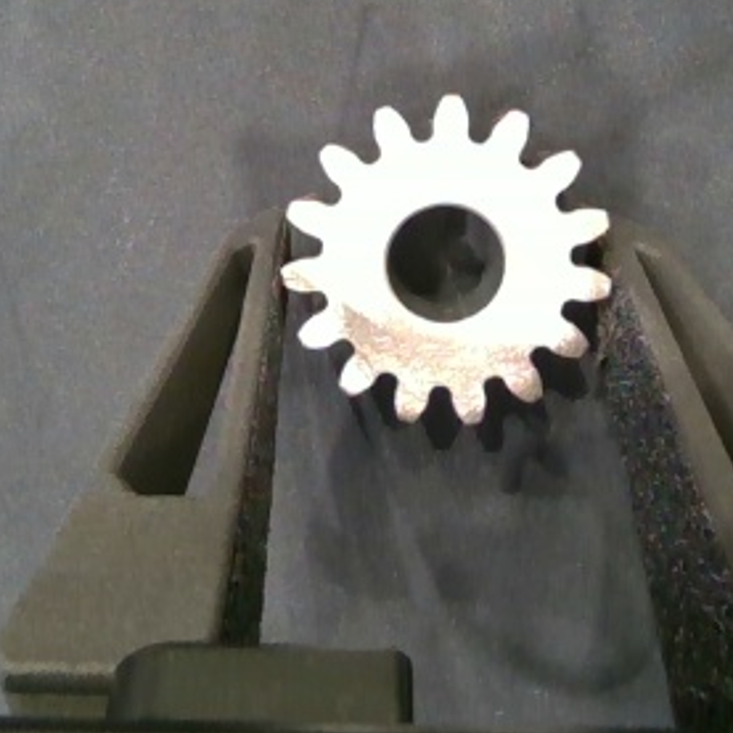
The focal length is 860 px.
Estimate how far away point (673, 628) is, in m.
0.09
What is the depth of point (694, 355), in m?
0.10
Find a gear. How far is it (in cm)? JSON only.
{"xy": [456, 345], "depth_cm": 11.7}
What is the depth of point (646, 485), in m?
0.10
